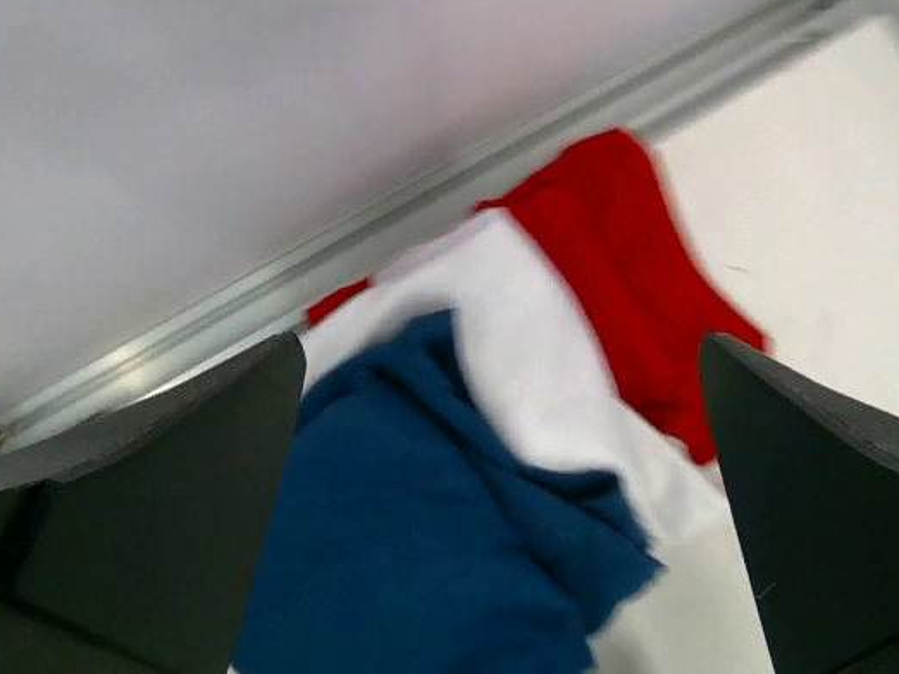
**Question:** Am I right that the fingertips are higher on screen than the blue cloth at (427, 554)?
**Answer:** yes

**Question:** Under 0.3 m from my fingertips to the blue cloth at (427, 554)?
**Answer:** yes

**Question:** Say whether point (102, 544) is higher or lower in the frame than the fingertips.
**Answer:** lower

